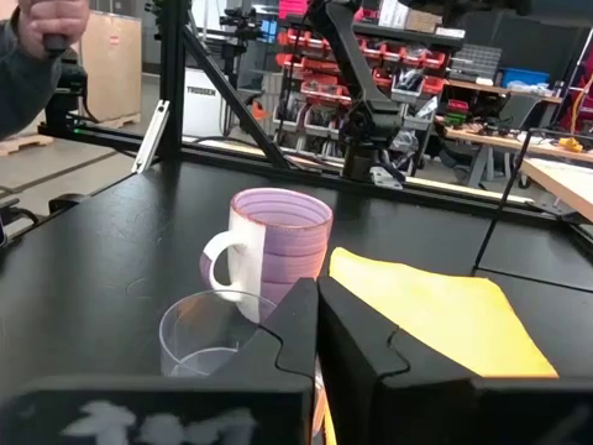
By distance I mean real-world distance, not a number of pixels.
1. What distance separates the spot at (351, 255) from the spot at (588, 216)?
~230mm
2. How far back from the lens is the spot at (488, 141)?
~2256mm
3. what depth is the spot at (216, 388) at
~35mm
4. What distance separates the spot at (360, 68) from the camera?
~730mm
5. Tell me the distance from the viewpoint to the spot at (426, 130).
~2316mm
